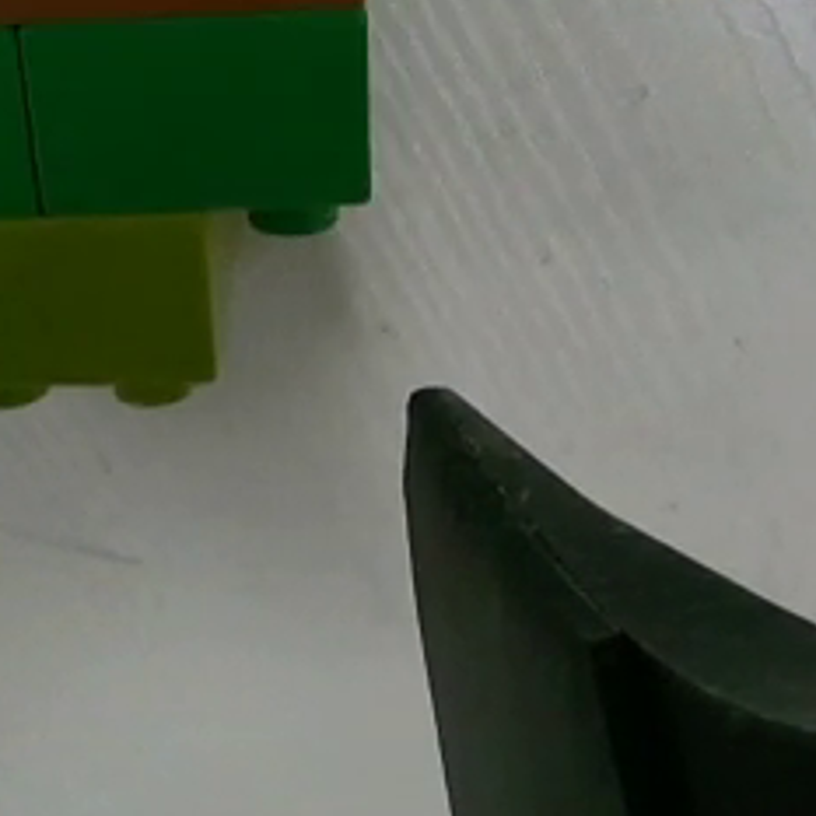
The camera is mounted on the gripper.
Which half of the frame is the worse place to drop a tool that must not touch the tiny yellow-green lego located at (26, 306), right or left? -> Left.
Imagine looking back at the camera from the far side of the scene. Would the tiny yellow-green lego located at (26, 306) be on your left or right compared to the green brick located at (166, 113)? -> Right.
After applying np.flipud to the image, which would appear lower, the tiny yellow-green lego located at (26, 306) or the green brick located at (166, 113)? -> The green brick.
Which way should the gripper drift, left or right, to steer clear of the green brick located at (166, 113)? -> Right.
